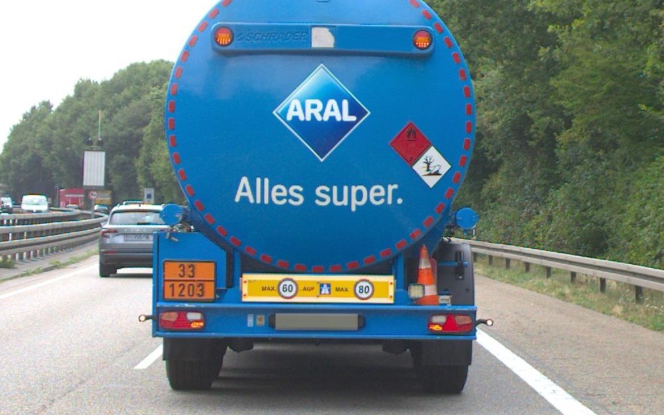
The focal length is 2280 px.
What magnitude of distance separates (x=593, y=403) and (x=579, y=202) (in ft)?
164

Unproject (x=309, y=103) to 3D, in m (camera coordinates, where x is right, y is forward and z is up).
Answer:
(-0.16, 16.55, 0.75)

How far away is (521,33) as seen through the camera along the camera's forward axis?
58.9m

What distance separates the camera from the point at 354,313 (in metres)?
16.5

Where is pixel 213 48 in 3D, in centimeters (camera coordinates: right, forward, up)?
(-87, 1680, 116)

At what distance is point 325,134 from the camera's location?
54.3 feet

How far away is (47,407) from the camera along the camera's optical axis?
58.5 ft

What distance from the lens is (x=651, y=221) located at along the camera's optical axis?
5061cm

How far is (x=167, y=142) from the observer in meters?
16.8

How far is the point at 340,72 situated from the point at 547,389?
4.92 metres

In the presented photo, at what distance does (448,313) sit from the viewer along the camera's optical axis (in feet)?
54.4

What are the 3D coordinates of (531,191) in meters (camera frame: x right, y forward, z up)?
(6.56, 75.05, 0.54)

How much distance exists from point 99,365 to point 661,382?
18.9ft

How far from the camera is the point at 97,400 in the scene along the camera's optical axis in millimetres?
18594

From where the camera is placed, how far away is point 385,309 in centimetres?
1638
